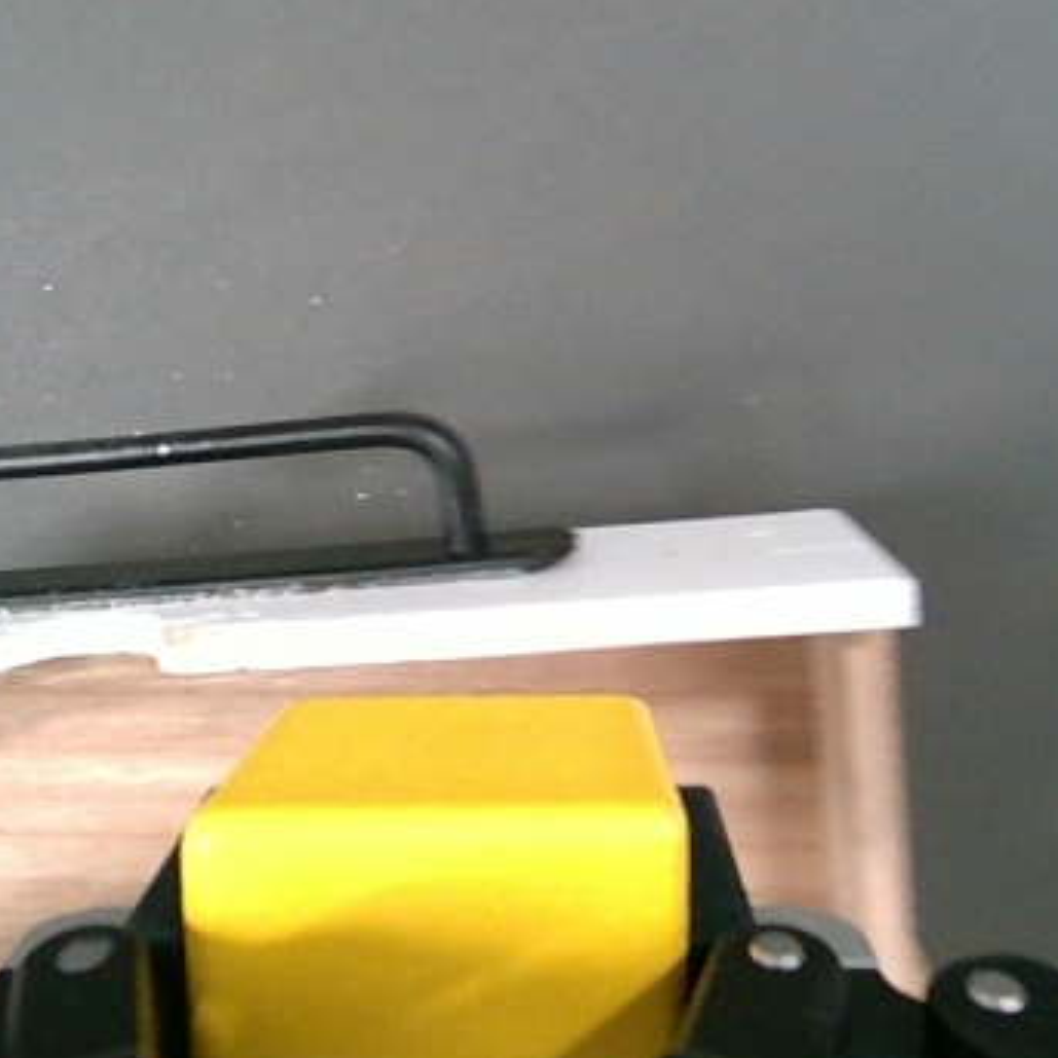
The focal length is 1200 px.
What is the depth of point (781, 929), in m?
0.120
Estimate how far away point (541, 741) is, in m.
0.137
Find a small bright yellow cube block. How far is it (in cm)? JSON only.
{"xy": [439, 883], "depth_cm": 11.4}
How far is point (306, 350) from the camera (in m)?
0.407
